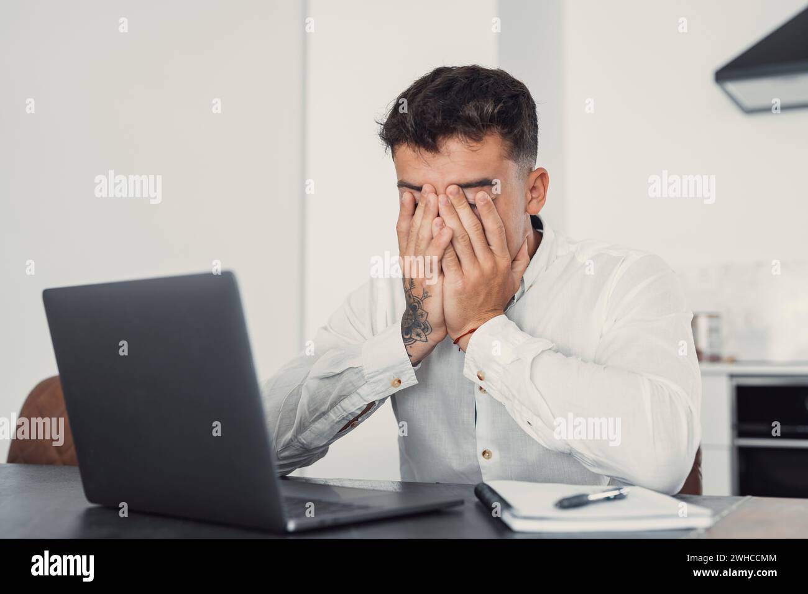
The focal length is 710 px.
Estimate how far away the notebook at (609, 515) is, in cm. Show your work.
Edge pixels: (487, 509), (710, 509)
Physical span: about 18.9 cm
Span in the image = 710 - 487 = 223 px
Distance = focal length * physical span / span in the image = 710 * 18.9 / 223 = 60.2 cm
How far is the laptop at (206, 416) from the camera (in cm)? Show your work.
Edge pixels: (84, 495), (462, 498)
Physical span: about 33.4 cm
Span in the image = sqrt((462 - 84)^2 + (498 - 495)^2) = 378 px
Distance = focal length * physical span / span in the image = 710 * 33.4 / 378 = 62.7 cm
